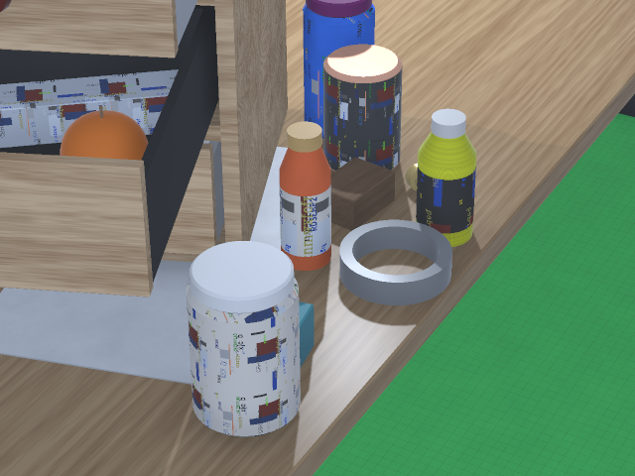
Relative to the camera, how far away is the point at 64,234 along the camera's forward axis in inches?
45.80

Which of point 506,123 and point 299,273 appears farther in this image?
point 506,123

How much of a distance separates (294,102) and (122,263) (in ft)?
1.911

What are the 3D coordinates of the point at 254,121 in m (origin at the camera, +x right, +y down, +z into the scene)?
(-0.056, -0.104, 1.484)

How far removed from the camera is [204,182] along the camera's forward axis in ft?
4.632

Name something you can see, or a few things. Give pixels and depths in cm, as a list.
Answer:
- block (360, 192): 150.8 cm
- bottle (306, 198): 141.9 cm

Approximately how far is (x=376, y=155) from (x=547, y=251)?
1.099 meters

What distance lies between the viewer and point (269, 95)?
156.8 centimetres

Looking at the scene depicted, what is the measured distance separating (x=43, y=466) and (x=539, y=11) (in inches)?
35.54

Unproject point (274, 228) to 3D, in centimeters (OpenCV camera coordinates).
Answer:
(-3.9, -0.9, 151.8)

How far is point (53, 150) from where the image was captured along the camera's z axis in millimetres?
1356

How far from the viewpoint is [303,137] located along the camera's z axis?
1398 millimetres

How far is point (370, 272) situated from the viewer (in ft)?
4.654

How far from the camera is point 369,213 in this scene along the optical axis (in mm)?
1527

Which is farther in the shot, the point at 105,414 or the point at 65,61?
the point at 65,61

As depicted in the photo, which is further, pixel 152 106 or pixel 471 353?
pixel 471 353

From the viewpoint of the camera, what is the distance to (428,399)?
7.605 ft

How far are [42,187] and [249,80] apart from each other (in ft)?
1.113
